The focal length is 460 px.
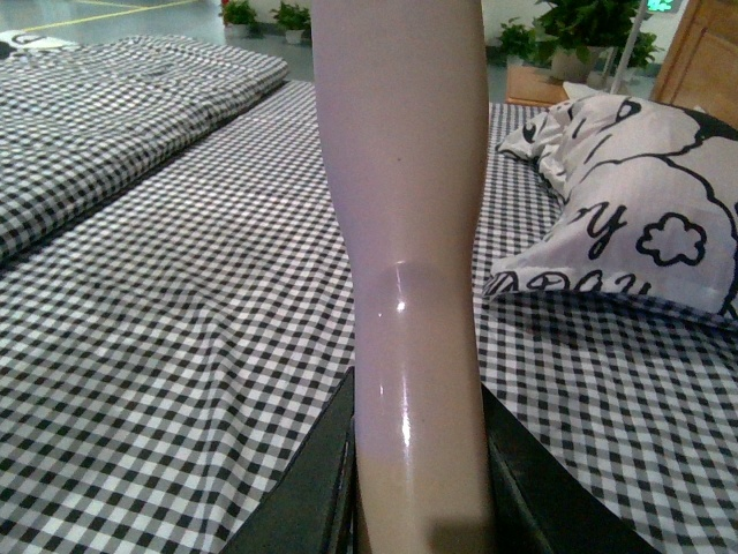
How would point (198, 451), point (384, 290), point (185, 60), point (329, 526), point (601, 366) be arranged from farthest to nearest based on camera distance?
1. point (185, 60)
2. point (601, 366)
3. point (198, 451)
4. point (384, 290)
5. point (329, 526)

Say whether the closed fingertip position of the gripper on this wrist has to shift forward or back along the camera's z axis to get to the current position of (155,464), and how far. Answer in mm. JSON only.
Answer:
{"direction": "forward", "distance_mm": 299}

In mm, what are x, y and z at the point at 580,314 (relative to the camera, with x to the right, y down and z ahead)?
(277, 42, 598)

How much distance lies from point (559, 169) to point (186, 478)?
0.778 metres

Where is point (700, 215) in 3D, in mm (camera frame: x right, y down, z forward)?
(382, -77, 522)

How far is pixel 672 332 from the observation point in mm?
578

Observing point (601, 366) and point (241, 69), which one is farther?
point (241, 69)

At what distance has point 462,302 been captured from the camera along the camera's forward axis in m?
0.087

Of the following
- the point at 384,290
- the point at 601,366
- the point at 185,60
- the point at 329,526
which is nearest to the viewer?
the point at 329,526

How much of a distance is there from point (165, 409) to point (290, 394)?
12.1 centimetres

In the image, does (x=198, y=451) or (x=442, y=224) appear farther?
(x=198, y=451)

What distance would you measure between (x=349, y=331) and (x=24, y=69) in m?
1.022

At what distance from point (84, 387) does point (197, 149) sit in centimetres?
63.8

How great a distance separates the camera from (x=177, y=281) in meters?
0.604

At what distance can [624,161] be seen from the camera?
60.4 cm

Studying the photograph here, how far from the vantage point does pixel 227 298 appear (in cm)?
58.4

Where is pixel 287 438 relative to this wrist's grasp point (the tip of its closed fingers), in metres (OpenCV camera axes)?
(-0.083, 0.123, 0.327)

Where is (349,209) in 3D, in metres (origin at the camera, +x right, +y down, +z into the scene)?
(-0.004, -0.015, 0.098)

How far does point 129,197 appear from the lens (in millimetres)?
779

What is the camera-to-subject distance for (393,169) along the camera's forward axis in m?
0.093

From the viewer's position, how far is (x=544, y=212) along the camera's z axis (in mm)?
826

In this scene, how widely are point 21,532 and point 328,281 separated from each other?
39.8 cm

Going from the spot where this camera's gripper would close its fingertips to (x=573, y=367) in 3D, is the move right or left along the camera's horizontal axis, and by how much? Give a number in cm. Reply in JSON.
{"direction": "right", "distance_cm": 22.6}

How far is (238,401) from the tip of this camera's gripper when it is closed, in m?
0.391

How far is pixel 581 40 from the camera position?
4.864 feet

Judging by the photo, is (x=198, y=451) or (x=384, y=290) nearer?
(x=384, y=290)
